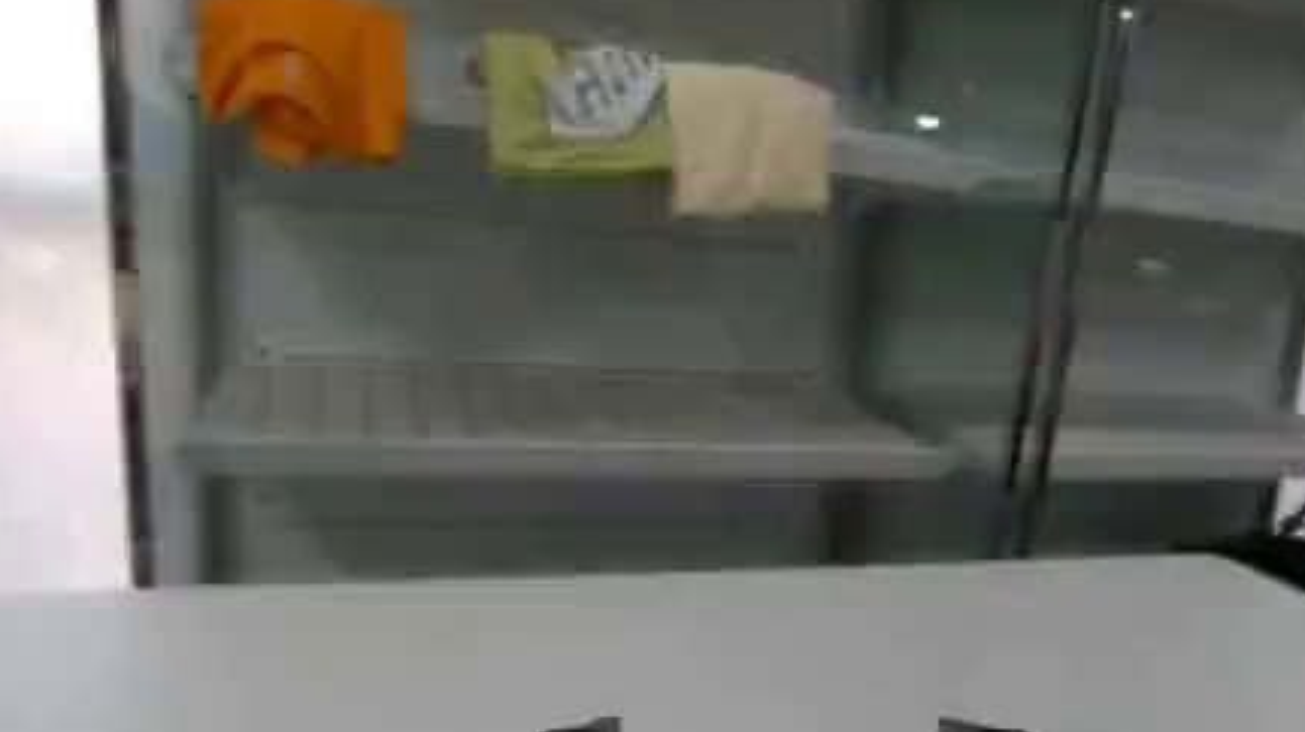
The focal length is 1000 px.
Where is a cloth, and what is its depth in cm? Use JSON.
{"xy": [301, 46], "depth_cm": 91.3}
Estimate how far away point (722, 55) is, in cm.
145.4
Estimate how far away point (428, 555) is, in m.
1.474
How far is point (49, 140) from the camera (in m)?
1.374
